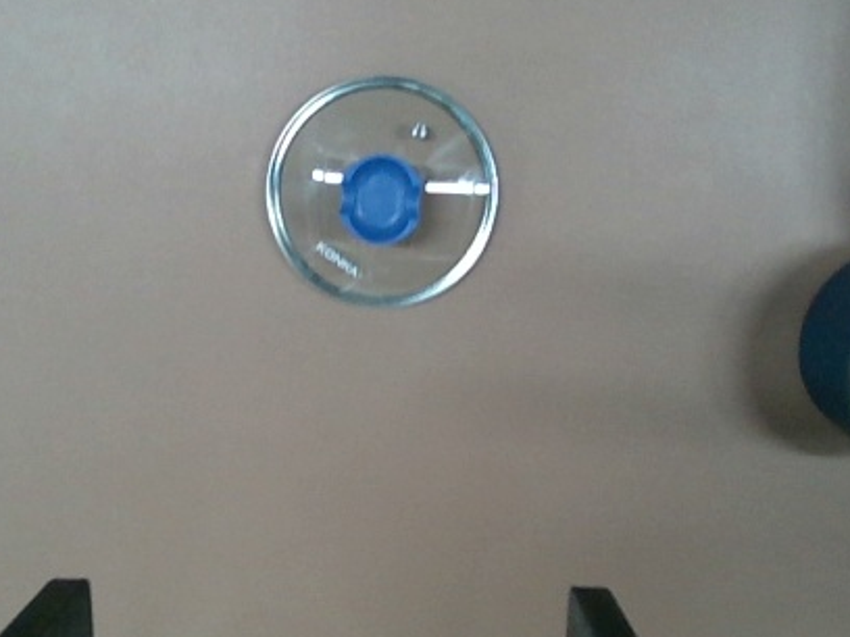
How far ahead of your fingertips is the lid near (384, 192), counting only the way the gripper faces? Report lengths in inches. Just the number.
16.0

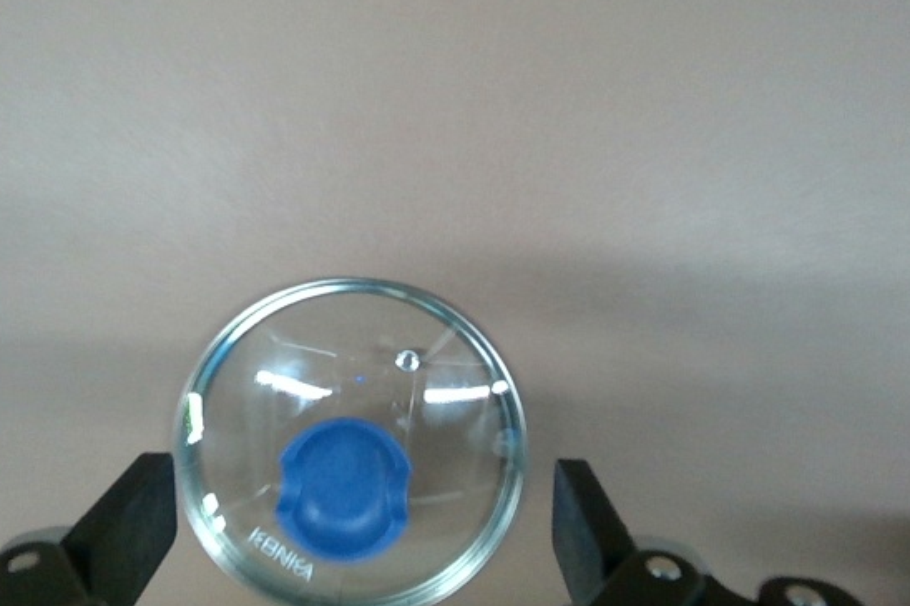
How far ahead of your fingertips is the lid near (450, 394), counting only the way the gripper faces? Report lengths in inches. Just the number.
6.2

